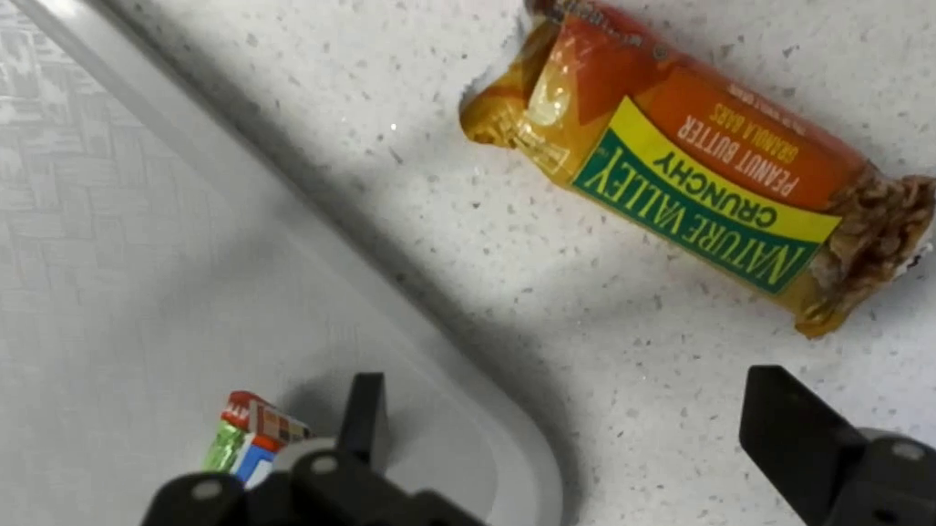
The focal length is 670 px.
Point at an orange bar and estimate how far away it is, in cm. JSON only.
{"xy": [698, 155], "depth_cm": 16.3}
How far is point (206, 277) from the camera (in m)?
0.201
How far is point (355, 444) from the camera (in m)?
0.123
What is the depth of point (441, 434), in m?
0.224
